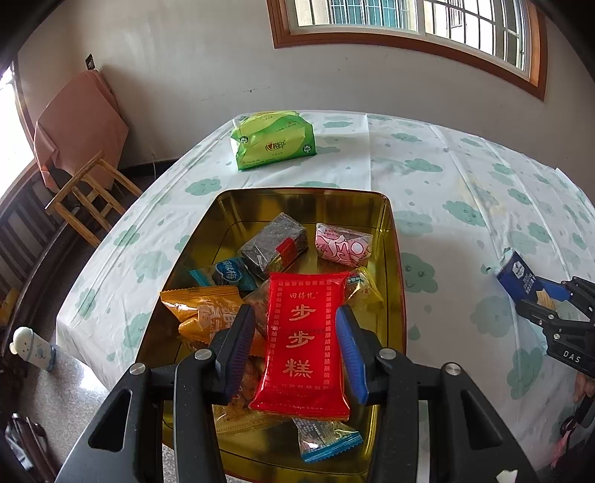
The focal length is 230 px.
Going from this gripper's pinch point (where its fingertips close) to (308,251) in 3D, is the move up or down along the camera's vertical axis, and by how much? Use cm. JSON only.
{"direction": "up", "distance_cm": 3.6}

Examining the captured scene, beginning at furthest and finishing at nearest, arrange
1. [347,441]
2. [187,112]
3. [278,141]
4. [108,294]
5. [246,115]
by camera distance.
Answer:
[187,112], [246,115], [278,141], [108,294], [347,441]

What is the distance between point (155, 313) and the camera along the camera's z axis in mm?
147

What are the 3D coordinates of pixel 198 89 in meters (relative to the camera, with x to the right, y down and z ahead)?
(-0.641, -1.071, 1.120)

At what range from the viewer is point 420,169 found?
313mm

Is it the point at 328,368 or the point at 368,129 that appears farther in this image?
the point at 368,129

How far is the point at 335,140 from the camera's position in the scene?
1.289 ft

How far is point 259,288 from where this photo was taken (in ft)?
0.604

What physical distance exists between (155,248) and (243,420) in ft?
0.787

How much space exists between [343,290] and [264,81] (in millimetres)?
1336

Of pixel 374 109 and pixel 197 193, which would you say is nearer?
pixel 197 193

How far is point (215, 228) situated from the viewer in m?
0.226

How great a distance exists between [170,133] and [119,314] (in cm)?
178.8

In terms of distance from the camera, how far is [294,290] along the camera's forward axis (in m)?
0.164

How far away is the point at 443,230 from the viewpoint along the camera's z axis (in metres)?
0.230

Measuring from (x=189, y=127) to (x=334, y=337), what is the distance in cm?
177.0

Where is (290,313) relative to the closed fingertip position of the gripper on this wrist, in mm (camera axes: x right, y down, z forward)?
(-3, 7, 23)

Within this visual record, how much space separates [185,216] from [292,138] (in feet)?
0.660

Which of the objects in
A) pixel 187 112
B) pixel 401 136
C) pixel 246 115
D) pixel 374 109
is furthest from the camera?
pixel 187 112

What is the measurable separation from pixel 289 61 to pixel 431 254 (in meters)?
1.235

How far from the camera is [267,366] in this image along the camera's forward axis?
13.3 cm

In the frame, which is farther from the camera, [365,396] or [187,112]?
[187,112]

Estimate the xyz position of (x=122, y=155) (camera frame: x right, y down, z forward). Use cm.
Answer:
(-180.7, -101.8, 171.3)

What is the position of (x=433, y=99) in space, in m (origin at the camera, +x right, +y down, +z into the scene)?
(0.698, -0.782, 0.818)

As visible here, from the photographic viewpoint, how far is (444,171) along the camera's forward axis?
30.8 cm

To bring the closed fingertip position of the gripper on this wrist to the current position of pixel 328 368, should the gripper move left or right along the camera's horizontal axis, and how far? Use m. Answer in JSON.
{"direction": "right", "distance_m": 0.020}

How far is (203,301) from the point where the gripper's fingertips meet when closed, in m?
0.063
